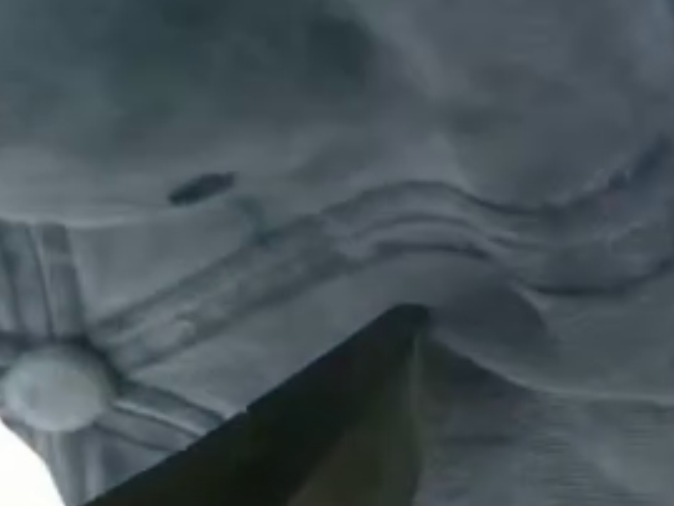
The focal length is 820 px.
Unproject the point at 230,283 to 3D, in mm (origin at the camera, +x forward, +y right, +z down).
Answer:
(127, -15, 4)

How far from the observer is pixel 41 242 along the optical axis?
129mm

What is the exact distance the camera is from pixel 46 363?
134 mm

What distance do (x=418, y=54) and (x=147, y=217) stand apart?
1.81 inches

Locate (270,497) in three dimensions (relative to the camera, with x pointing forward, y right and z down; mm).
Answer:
(64, -5, 18)

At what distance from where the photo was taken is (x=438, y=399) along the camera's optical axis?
0.129m

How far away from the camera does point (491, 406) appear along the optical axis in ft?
0.423

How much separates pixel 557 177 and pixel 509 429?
0.043 meters

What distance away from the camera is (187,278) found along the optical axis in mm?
128

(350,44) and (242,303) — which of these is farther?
(242,303)

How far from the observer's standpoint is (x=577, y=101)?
10.5cm

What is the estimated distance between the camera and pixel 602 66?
102mm

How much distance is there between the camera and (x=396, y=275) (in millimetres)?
123

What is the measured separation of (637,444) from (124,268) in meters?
0.084

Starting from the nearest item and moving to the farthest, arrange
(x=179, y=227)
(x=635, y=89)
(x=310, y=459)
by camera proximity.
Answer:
1. (x=310, y=459)
2. (x=635, y=89)
3. (x=179, y=227)

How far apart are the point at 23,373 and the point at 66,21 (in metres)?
0.055

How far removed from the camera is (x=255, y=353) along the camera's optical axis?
0.426 ft

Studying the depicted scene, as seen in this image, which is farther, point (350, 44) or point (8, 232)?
point (8, 232)

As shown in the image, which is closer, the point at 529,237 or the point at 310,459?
the point at 310,459

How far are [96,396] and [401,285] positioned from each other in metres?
0.049

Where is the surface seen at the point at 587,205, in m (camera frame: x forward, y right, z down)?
(0.111, 0.035, -0.007)

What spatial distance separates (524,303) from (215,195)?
0.155 feet

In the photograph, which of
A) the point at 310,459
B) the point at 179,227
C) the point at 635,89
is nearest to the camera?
the point at 310,459
